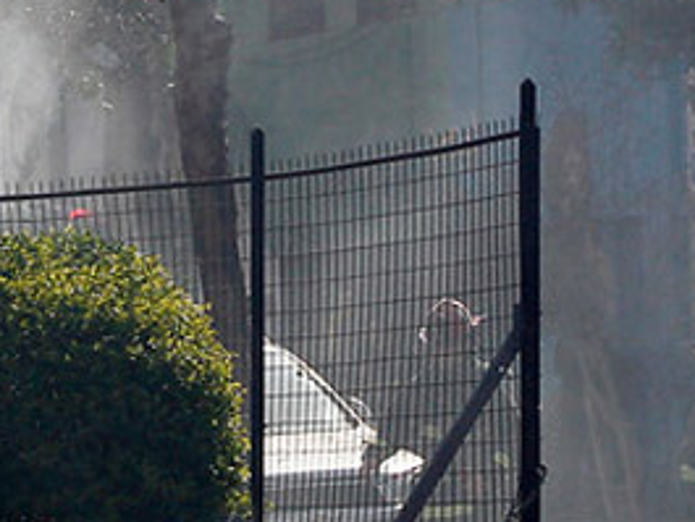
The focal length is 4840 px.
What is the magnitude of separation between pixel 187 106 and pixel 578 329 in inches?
737

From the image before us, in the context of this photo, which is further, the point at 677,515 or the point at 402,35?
the point at 402,35

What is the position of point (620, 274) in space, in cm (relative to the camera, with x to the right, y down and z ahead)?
(289, 14, 5144)

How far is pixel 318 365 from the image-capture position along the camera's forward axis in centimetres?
1829

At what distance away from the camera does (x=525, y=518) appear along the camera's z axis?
15404mm

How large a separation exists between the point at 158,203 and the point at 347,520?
1.96m

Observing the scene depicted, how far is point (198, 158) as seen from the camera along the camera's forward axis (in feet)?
96.0

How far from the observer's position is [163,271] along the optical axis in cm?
1874

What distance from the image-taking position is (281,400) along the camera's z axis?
66.0 ft

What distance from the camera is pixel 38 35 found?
41.5 metres

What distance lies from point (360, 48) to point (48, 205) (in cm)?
3963

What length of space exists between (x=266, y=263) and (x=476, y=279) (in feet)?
4.29

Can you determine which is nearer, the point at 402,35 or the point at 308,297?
the point at 308,297

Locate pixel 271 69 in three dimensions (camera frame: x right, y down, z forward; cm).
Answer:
(-99, -248, 6284)

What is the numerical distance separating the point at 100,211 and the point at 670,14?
2305 cm

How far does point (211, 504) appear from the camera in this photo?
1752 cm

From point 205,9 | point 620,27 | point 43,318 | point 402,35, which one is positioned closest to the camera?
point 43,318

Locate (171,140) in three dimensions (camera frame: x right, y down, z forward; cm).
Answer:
(-225, -155, 6205)

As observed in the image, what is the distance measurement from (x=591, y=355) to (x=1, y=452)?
30600mm

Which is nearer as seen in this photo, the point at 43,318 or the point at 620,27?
the point at 43,318

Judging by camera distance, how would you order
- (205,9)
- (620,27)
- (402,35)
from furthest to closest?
(402,35) → (620,27) → (205,9)

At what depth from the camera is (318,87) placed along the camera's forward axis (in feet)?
202

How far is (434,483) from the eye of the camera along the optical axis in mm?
15704
